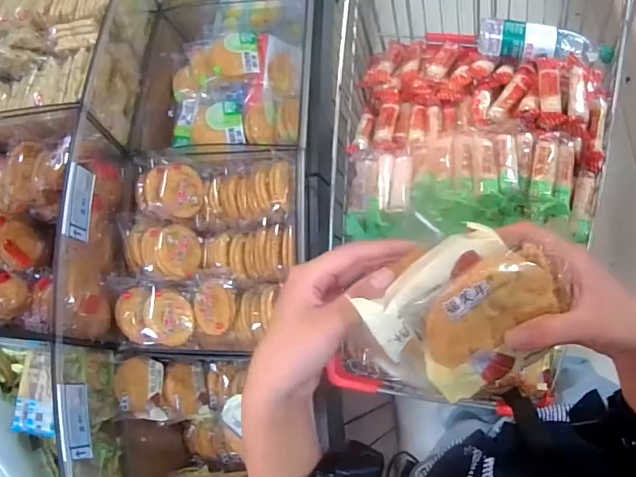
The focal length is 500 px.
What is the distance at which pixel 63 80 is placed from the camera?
0.662 meters

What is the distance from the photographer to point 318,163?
3.019 feet

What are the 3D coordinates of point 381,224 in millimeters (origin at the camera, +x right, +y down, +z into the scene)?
(94, -20, 734)

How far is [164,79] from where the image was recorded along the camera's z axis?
871 mm

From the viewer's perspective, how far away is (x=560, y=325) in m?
0.255

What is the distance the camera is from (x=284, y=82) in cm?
87.8

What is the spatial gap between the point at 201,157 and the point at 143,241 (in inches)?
6.94

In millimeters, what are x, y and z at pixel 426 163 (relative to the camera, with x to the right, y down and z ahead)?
(160, -112, 723)

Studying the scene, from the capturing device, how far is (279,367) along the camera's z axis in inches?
11.75

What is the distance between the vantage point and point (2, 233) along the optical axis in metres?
0.670

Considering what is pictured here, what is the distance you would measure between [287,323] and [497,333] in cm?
12.6

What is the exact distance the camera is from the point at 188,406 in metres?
0.753

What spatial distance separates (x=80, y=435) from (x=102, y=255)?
27.6 centimetres

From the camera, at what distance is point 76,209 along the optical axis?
0.596 m

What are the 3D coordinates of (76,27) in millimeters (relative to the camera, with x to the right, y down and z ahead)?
(-405, -315, 676)
